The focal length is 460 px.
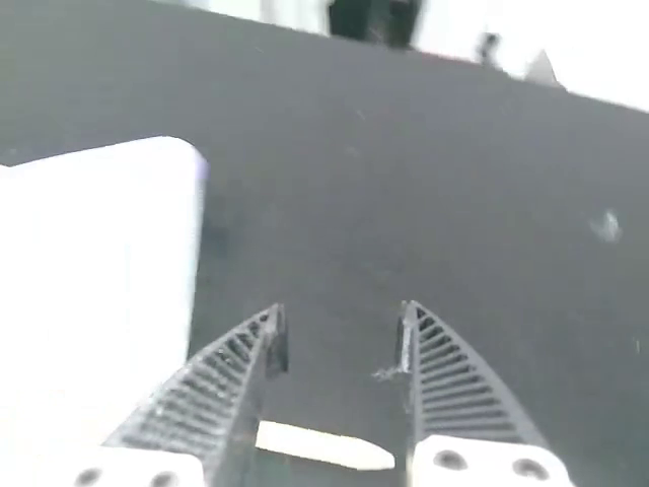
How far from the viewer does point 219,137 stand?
0.303 meters

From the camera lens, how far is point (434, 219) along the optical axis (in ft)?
0.915

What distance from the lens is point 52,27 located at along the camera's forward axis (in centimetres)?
35.0

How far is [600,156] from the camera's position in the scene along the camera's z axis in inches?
12.89

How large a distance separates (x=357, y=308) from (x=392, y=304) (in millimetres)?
20

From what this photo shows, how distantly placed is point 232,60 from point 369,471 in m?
0.292

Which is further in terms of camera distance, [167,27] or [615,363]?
[167,27]

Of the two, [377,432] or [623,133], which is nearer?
[377,432]

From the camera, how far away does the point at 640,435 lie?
21.9 centimetres

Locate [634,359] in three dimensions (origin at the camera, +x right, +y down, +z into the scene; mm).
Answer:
(167, 63, 244)

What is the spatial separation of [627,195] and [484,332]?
0.154 m

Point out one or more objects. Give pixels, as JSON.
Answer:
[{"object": "big pale slab", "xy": [92, 264]}]

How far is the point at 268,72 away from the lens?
0.344 m

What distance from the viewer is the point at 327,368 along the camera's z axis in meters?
0.227

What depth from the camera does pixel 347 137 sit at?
31.2cm

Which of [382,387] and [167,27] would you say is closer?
[382,387]

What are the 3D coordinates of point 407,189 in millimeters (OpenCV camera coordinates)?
(56, -32, 291)

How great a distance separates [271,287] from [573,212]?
0.198 metres
